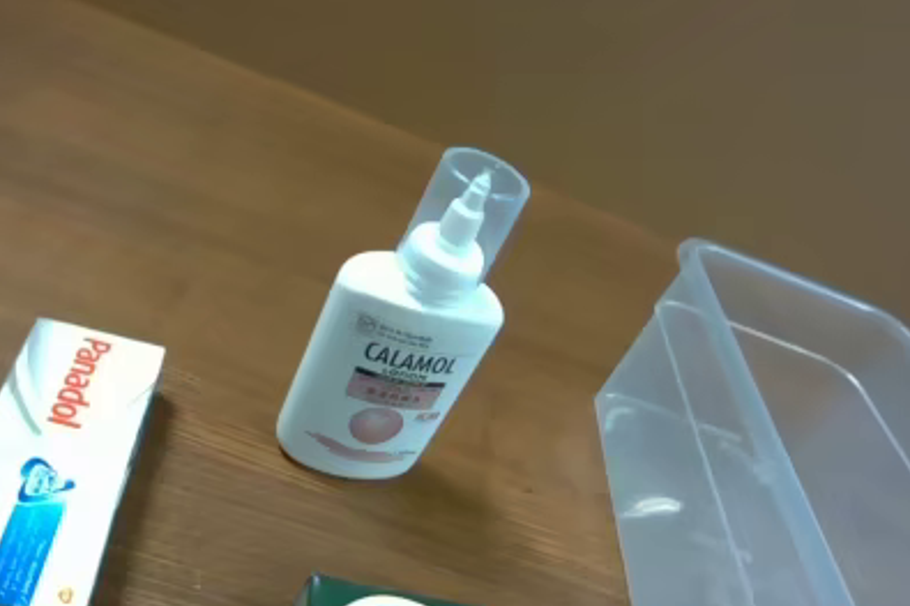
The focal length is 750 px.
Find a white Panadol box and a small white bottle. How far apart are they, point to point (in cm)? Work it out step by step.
White Panadol box: pixel (3, 565), depth ≈ 21.4 cm
Small white bottle: pixel (406, 330), depth ≈ 25.4 cm
Difference in the image plane ≈ 13.8 cm
Depth difference = 25.4 - 21.4 = 4.0 cm
Straight-line distance = √(difference in the image plane² + depth difference²) = √(13.8² + 4.0²) = 14.4 cm
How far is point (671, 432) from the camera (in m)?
0.319
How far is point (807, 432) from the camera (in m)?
0.380
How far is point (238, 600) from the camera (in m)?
0.258
